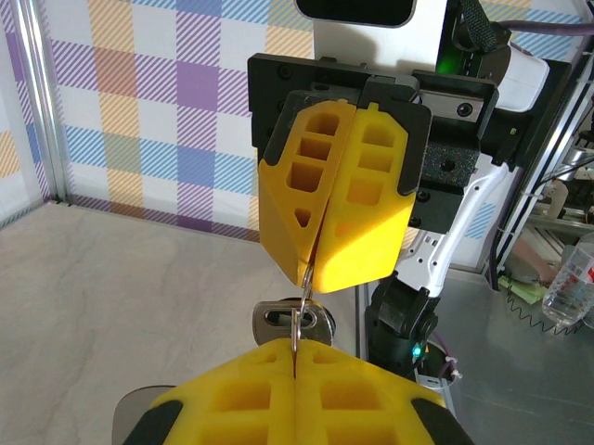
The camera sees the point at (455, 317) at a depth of 68.6 cm.
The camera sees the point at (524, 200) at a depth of 72.2 cm.
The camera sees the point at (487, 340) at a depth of 64.1 cm.
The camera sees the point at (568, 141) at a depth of 65.8 cm.
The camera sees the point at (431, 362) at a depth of 58.3 cm.
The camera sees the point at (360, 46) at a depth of 15.0 cm.
